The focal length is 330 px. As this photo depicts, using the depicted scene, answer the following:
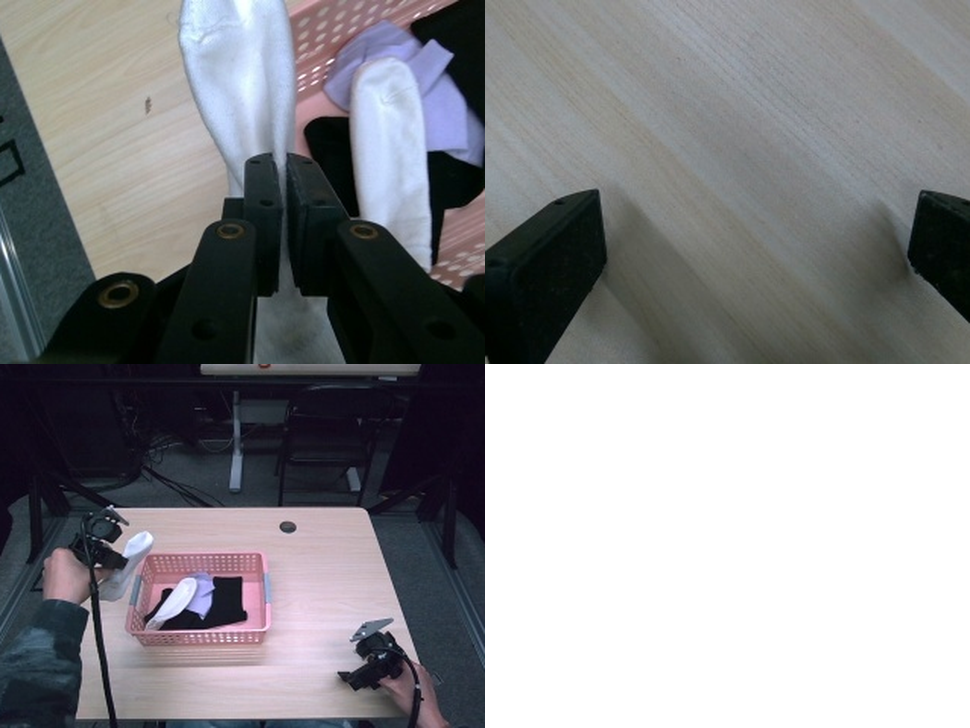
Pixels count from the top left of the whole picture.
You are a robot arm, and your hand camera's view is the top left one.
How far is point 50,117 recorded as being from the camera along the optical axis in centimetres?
32.9

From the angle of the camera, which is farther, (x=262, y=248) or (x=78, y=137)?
(x=78, y=137)

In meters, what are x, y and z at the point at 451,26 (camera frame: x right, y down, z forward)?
(0.170, -0.127, 0.259)

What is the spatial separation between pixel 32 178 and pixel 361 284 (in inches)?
46.43

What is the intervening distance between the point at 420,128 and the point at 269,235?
19.8cm

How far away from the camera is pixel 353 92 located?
0.800ft

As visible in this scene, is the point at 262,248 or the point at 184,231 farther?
the point at 184,231

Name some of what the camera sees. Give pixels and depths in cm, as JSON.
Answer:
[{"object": "lilac cloth", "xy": [429, 84], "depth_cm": 25.4}, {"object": "white sock", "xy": [243, 84], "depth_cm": 13.4}]

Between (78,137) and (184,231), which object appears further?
(78,137)

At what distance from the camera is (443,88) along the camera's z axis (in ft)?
0.837

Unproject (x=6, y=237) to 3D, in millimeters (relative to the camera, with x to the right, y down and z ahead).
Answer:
(-720, 169, 1031)

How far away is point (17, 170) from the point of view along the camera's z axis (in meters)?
1.046

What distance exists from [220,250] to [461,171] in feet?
0.851

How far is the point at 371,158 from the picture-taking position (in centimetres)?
23.7

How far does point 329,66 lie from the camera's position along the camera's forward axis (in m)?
0.284

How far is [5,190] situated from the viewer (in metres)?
1.047

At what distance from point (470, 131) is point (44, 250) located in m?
1.108

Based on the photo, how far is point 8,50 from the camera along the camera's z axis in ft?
1.130
